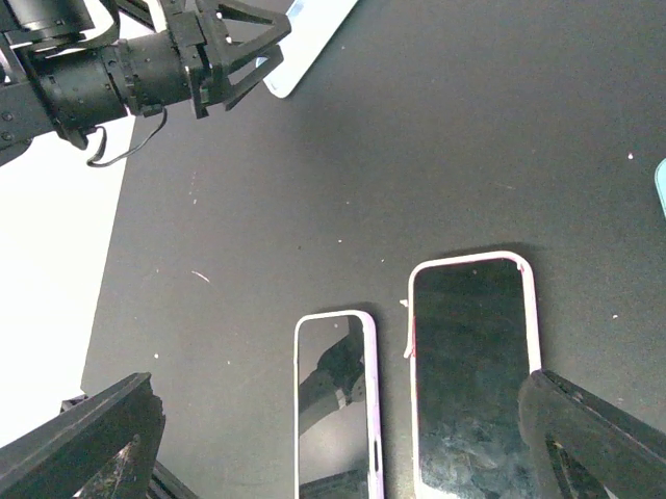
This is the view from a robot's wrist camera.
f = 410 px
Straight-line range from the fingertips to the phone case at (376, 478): eight inches.
